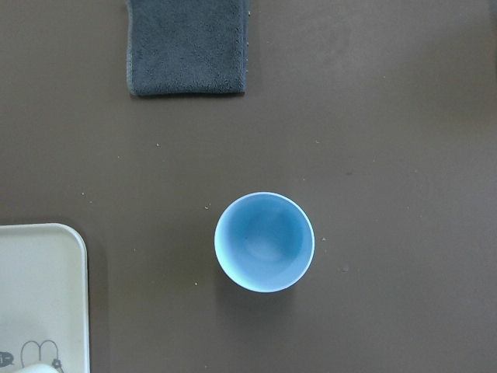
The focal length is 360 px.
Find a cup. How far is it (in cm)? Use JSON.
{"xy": [265, 235], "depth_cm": 35.7}
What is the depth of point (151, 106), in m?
0.380
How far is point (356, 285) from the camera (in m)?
0.346
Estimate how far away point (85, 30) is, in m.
0.394
